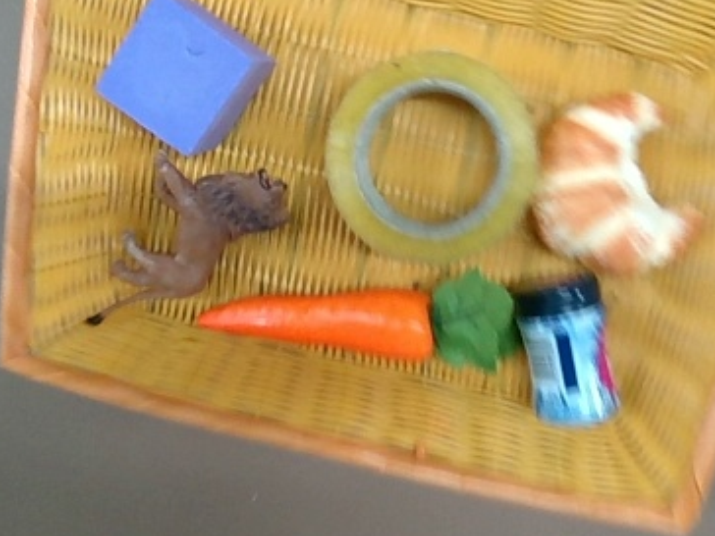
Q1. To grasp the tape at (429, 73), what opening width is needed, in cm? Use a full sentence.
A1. The real-world width of the tape at (429, 73) is close to 11.2cm.

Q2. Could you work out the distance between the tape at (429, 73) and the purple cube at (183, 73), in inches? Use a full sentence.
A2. Taking depth into account, the tape at (429, 73) and the purple cube at (183, 73) are 4.9in apart.

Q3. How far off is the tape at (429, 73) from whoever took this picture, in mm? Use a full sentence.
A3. From the lens, the tape at (429, 73) is about 389mm away.

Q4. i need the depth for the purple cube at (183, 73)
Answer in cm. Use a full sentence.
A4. The purple cube at (183, 73) is at a depth of 38.2cm.

